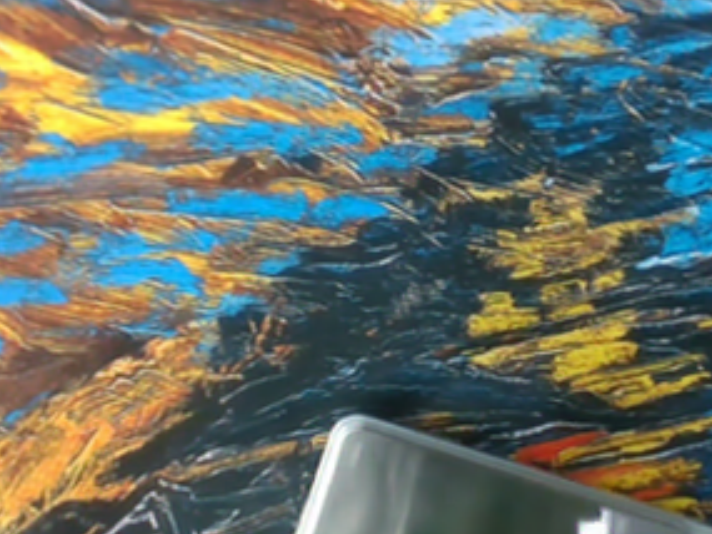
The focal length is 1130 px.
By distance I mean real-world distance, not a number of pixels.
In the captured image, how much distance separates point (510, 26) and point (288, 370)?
11.3 cm

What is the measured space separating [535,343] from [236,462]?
0.291 feet

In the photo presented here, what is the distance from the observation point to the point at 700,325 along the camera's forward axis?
308mm

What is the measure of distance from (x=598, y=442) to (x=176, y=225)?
0.429 feet

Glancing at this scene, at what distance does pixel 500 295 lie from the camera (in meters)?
0.311

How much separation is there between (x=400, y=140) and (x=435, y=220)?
0.024 meters

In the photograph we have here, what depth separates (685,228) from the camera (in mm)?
310

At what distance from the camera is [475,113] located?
31.2 centimetres

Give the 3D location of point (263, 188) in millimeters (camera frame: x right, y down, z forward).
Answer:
(-25, -21, 315)

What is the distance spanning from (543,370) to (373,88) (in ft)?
0.298

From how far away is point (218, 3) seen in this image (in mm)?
316

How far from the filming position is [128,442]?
31.7 cm

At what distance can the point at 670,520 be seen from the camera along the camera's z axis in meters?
0.296

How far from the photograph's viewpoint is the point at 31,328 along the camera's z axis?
0.315 meters

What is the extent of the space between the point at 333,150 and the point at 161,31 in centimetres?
5.5

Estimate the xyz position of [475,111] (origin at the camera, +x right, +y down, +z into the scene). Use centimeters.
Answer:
(3.3, -4.3, 31.2)

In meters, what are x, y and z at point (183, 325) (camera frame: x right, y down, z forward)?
(-0.046, 0.016, 0.315)

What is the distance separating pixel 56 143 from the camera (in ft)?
1.041
